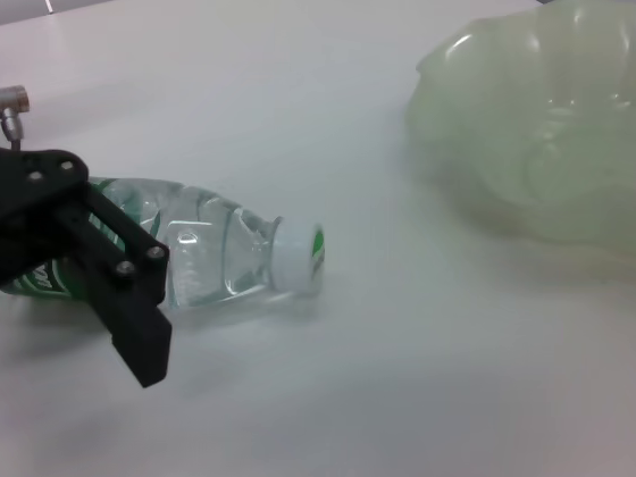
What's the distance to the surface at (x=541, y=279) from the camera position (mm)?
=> 323 mm
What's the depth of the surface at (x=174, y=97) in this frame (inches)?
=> 20.0 in
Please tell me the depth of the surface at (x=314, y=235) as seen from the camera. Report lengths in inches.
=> 11.8 in
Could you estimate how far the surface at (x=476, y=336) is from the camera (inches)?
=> 11.8 in
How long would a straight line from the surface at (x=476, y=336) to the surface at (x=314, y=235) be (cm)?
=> 8.4 cm
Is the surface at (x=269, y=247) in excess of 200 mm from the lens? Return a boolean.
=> true
